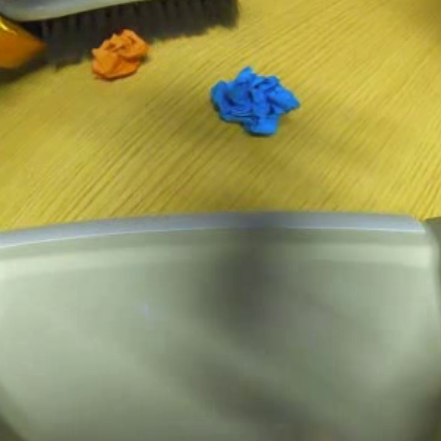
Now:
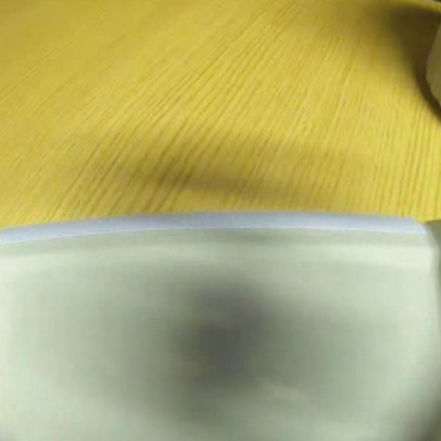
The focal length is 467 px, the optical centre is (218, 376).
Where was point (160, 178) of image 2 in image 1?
[211, 126]
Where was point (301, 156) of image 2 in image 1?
[350, 121]
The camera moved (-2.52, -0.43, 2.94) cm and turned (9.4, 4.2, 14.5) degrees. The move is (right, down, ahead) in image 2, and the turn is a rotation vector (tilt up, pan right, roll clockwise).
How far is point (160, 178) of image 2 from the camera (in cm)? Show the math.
In image 1: (211, 126)
Lens distortion: too large to triangulate
Depth by eye ≈ 21.6 cm
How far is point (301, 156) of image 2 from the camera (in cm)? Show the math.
In image 1: (350, 121)
Lens distortion: too large to triangulate
Depth by eye ≈ 22.3 cm
